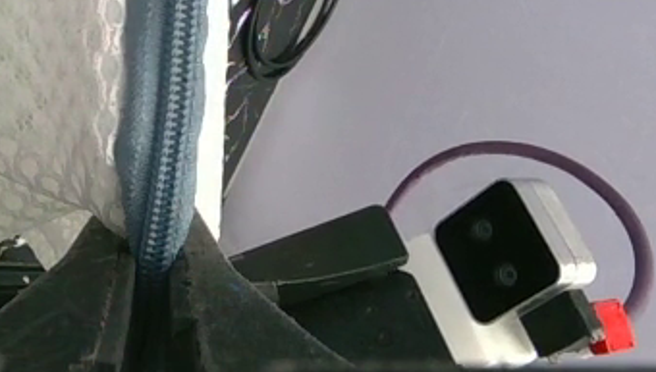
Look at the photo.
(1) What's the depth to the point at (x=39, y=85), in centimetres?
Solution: About 11.0cm.
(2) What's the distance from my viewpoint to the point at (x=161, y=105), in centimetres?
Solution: Approximately 10.6cm.
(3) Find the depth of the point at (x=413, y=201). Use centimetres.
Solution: It's roughly 80.3cm from the lens.
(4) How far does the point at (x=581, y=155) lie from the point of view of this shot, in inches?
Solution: I'd say 29.9in.
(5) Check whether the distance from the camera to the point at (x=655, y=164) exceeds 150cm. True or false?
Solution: False
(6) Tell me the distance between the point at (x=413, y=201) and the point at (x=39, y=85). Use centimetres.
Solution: Best guess: 70.3cm.
